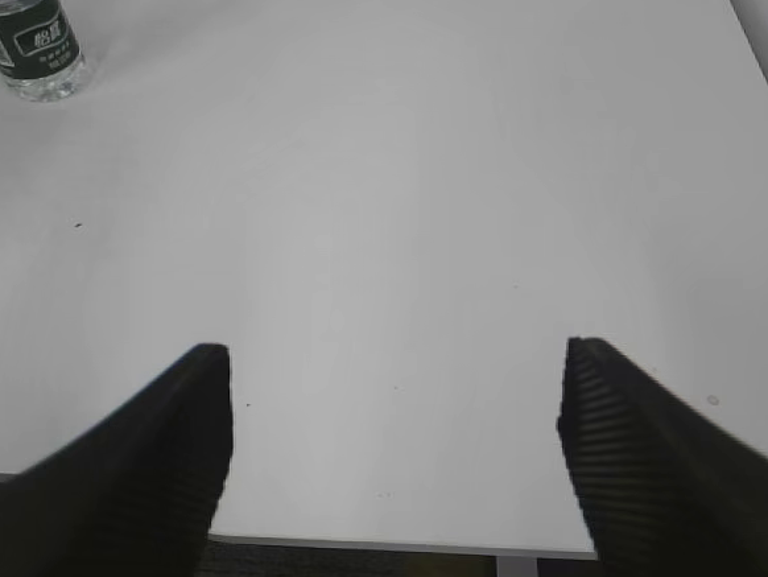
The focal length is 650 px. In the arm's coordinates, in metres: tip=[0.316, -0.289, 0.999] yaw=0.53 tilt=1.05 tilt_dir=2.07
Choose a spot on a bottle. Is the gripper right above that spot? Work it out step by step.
Bottle: pixel (31, 31)
Where the gripper would land: below the picture
Gap right in the picture: about -0.233 m
Gap up in the picture: about 0.332 m
Picture right, in the arm's axes = (cos(yaw), sin(yaw)) = (cos(0.53), sin(0.53)) = (0.863, 0.506)
Picture up, in the arm's axes = (-sin(yaw), cos(yaw)) = (-0.506, 0.863)
Move = gap right * picture right + gap up * picture up = -0.233 * (0.863, 0.506) + 0.332 * (-0.506, 0.863) = (-0.369, 0.169) m
Target = tip + move = (0.316, -0.289) + (-0.369, 0.169) = (-0.053, -0.120) m
Distance to move = sqrt((-0.369)^2 + 0.169^2) = 0.406 m
Lined up (within 0.02 m)? 0.406 >= 0.02, so no
